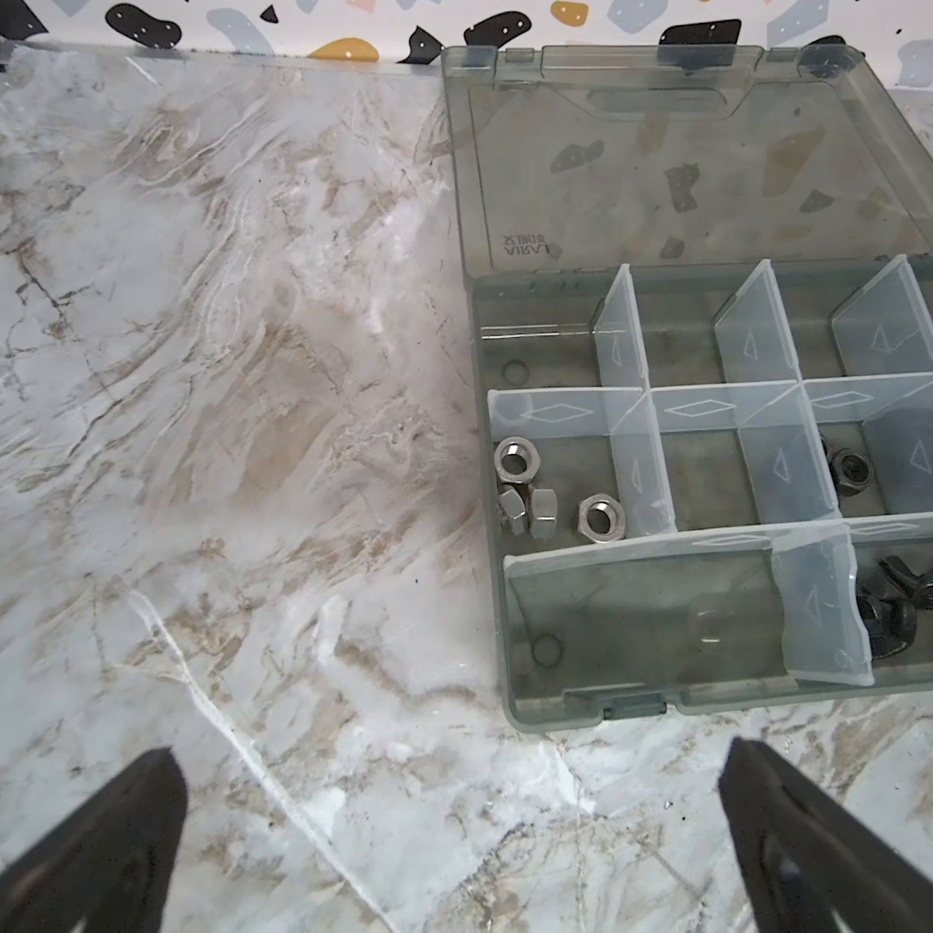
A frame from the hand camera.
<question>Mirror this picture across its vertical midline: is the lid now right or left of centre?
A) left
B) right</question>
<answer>A) left</answer>
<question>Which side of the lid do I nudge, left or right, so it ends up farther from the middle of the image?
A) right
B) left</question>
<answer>B) left</answer>
